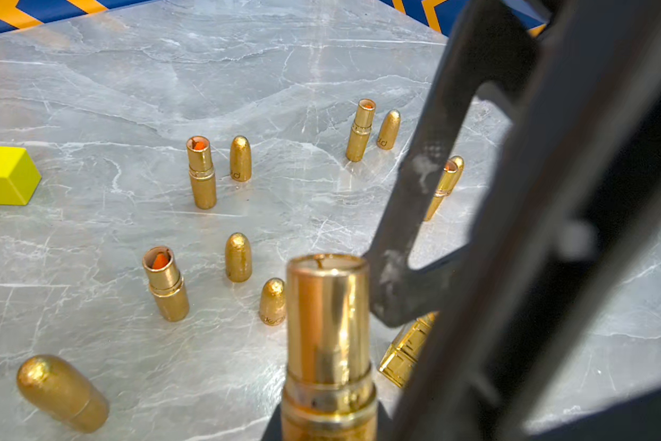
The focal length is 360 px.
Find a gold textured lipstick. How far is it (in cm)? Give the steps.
Location: (329, 393)
Endpoints: (282, 397), (376, 397)
Apparent size = 376 − 282 = 94 px
Real size ≈ 1.8 cm
Distance from the camera = focal length × real size ÷ apparent size = 360 × 1.8 ÷ 94 = 6.9 cm
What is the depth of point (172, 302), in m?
0.221
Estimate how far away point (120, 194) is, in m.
0.293
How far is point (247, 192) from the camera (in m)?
0.318
